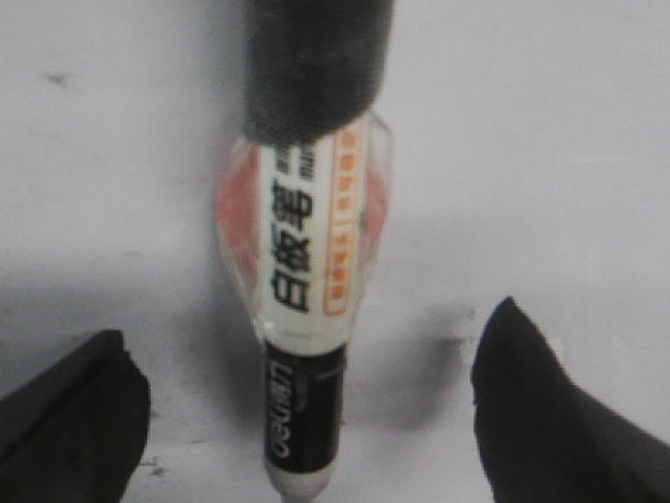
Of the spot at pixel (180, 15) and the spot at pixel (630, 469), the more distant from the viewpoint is the spot at pixel (180, 15).
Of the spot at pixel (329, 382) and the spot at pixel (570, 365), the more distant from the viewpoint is the spot at pixel (570, 365).
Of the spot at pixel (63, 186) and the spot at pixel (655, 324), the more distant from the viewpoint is the spot at pixel (655, 324).
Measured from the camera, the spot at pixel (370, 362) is 13.5 centimetres away.
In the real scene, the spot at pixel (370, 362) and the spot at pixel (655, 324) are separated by 6.0 centimetres, point to point.
